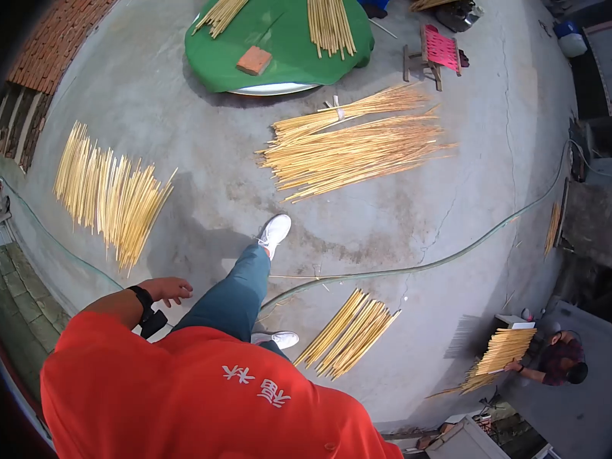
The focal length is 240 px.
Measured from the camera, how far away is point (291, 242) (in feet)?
3.67

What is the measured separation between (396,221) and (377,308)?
0.48 metres

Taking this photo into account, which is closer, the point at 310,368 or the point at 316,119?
the point at 316,119

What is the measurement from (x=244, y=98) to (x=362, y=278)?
1.10 meters

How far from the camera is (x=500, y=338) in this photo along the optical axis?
104.0cm

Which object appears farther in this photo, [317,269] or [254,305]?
[317,269]

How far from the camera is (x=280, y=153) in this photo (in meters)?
1.04

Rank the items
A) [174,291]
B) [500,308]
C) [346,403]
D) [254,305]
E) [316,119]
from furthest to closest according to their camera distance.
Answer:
[500,308] → [316,119] → [254,305] → [174,291] → [346,403]

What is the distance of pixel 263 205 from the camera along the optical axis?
42.97 inches

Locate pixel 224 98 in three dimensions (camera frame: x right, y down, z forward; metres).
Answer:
(-0.433, -0.658, 1.010)

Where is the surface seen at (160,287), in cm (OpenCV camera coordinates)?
(-31.0, 12.1, 41.8)

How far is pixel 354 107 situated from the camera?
100.9 centimetres

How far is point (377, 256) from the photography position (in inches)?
46.04

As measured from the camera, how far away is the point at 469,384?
134.3 centimetres

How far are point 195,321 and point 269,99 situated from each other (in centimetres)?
101.8

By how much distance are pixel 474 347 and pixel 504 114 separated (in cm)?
178.7

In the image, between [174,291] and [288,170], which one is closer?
[174,291]

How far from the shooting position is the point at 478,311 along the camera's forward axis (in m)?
1.26

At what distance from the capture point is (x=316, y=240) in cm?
113.2

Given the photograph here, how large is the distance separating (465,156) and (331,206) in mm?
859

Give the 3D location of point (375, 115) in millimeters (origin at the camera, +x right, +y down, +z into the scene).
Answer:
(333, -569, 1038)

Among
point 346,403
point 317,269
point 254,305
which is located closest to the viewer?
point 346,403

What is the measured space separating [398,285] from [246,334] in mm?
927
